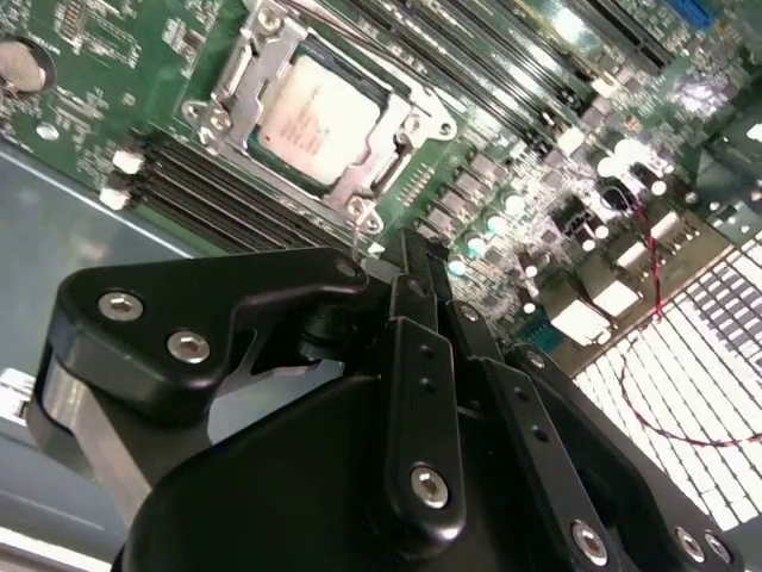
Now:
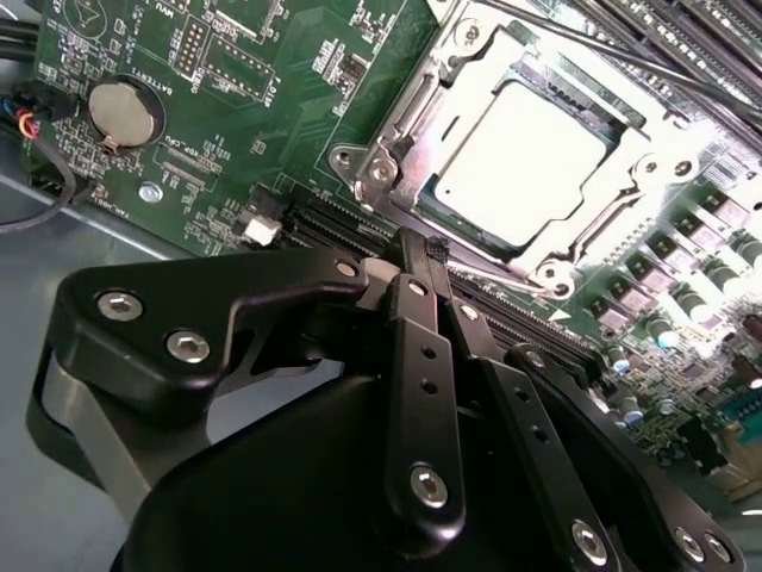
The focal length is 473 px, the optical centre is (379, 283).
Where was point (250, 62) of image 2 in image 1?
[117, 33]
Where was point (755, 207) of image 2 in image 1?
[506, 163]
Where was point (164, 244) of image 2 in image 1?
[62, 176]
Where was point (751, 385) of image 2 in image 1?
[525, 309]
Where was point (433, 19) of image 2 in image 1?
[245, 7]
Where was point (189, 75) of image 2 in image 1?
[72, 40]
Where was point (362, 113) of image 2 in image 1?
[203, 76]
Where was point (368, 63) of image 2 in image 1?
[204, 38]
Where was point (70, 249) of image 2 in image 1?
out of view
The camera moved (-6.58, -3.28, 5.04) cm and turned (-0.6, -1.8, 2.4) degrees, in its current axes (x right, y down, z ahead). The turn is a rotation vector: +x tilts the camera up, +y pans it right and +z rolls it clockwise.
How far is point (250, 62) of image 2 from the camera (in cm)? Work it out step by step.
Match in image 1: (117, 33)
Lens distortion: small
With the camera's turn undone = (117, 33) rotated by (0.6, 1.8, -2.4) degrees = (125, 42)
Disparity in x = 125 - 250 = -125 px
Pixels from centre = 125 - 379 = -254 px
Depth = (focal length * move right - pixels from centre * move ahead) / disparity = (473 * (-6.58) - (-254) * 5.04) / (-125) = (-3112.34 - (-1280.16)) / (-125) = -1832.18 / (-125) = 14.7 cm
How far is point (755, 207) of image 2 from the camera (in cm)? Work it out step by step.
Match in image 1: (506, 163)
Lens distortion: small
With the camera's turn undone = (506, 163) rotated by (0.6, 1.8, -2.4) degrees = (517, 151)
Disparity in x = 517 - 755 = -238 px
Pixels from centre = 517 - 379 = 138 px
Depth = (focal length * move right - pixels from centre * move ahead) / disparity = (473 * (-6.58) - 138 * 5.04) / (-238) = (-3112.34 - 695.52) / (-238) = -3807.86 / (-238) = 16.0 cm
